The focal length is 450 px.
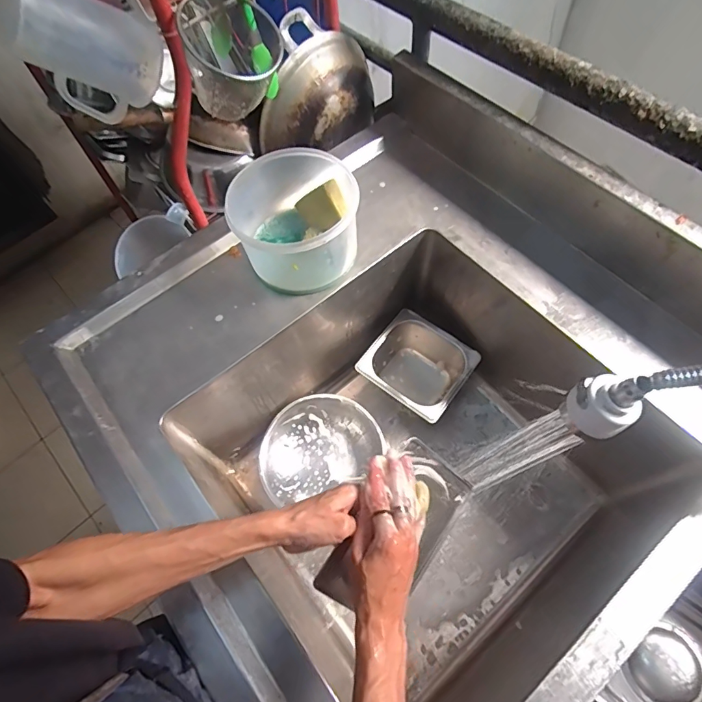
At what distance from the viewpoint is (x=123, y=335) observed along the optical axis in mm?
650

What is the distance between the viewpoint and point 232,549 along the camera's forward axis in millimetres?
404

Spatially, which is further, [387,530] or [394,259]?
[394,259]

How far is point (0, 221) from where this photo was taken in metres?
1.368

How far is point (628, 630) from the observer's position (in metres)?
0.458

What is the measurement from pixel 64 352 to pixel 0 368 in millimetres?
1232

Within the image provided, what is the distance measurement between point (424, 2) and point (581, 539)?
883 mm

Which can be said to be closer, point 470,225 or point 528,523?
point 470,225

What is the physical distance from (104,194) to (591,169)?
5.898ft

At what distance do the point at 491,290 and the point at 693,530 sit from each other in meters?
0.387

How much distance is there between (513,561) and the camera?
759mm

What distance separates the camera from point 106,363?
24.98 inches

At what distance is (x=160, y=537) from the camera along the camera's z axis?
388 millimetres

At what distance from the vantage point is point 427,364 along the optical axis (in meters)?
0.926

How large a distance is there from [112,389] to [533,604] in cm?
71.0

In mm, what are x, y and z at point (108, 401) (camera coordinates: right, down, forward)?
(-323, 67, 597)

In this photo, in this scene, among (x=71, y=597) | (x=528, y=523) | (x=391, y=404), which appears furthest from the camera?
(x=391, y=404)

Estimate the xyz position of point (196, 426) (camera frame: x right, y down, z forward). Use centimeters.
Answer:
(-23.0, 11.3, 66.8)

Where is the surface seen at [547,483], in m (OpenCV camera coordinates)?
(0.354, 0.239, 0.806)

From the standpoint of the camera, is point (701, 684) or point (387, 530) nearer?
point (387, 530)

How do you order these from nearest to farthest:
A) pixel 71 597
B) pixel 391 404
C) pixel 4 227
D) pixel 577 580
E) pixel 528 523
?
pixel 71 597 → pixel 577 580 → pixel 528 523 → pixel 391 404 → pixel 4 227

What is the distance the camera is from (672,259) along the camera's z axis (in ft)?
1.828

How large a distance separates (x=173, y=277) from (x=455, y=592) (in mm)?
679
